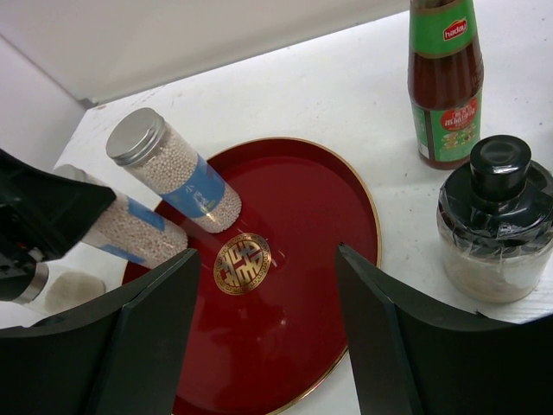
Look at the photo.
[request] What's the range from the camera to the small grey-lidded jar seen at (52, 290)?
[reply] 38.4 cm
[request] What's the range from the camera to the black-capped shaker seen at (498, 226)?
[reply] 17.1 cm
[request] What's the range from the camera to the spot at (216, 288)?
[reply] 36.3 cm
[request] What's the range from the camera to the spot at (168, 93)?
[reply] 63.1 cm
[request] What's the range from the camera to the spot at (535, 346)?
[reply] 3.8 cm
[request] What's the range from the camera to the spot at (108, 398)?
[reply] 7.1 cm
